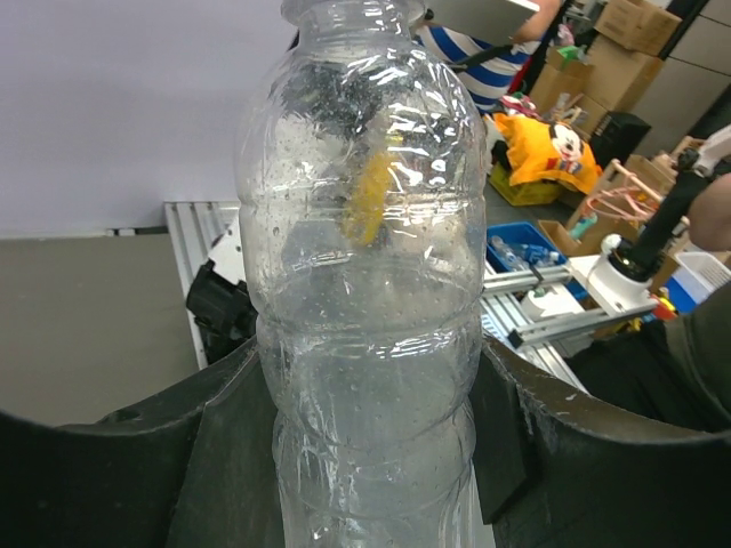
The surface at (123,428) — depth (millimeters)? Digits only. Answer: 63
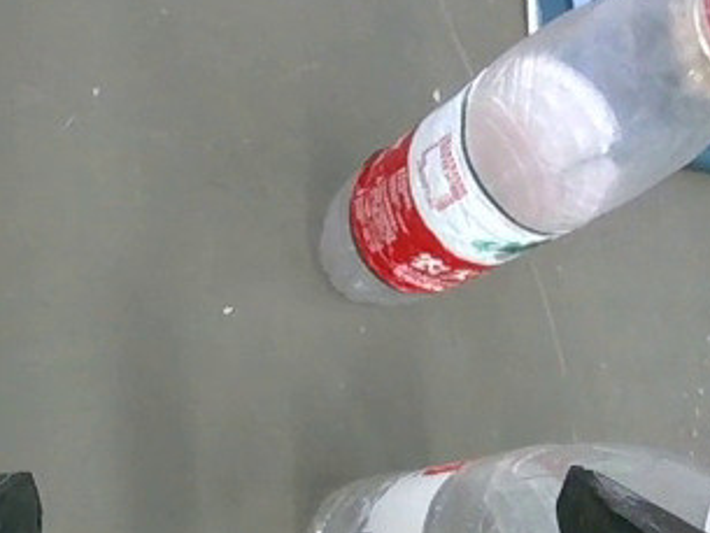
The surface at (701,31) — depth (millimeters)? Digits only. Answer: 242
